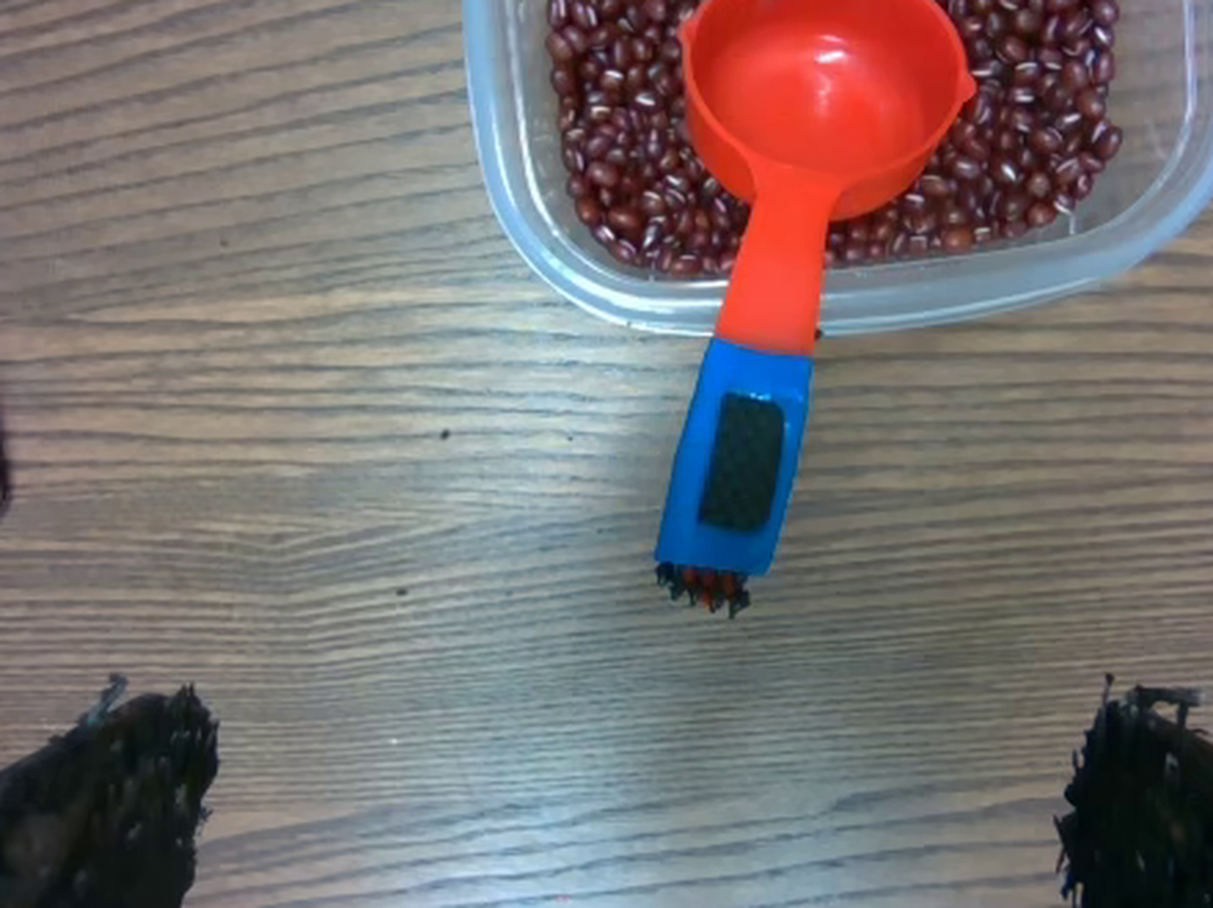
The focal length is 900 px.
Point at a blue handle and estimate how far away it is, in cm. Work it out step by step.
Location: (755, 375)
Opposite edges: (711, 568), (761, 354)
Size in pixels = √((761 - 711)² + (568 - 354)²) = 220 px
Real size ≈ 4.3 cm
Depth = focal length · real size / size in pixels = 900 · 4.3 / 220 = 17.6 cm
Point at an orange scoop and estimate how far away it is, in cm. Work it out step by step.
Location: (829, 78)
Opposite edges: (686, 77), (884, 202)
Size in pixels = √((884 - 686)² + (202 - 77)²) = 234 px
Real size ≈ 5.4 cm
Depth = focal length · real size / size in pixels = 900 · 5.4 / 234 = 20.8 cm
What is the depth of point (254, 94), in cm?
26.4
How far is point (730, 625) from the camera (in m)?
0.271
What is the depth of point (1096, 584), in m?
0.262
